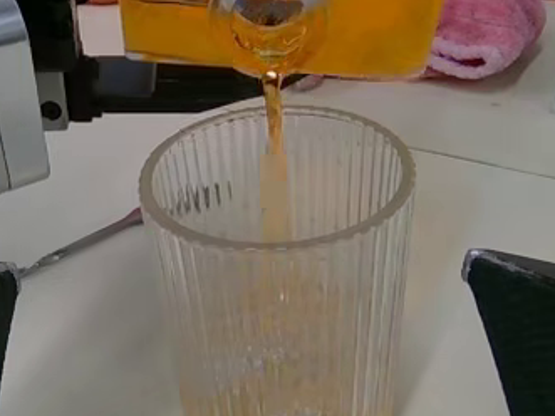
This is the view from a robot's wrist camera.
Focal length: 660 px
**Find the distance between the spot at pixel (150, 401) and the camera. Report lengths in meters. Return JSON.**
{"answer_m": 0.23}

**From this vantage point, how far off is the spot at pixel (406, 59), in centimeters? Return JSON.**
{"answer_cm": 17}

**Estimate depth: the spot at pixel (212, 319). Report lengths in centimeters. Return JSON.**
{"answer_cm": 16}

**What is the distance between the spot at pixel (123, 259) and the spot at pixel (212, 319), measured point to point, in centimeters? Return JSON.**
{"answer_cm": 14}

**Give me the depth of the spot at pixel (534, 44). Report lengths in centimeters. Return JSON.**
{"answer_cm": 44}

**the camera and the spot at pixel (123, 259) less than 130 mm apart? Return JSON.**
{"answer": false}

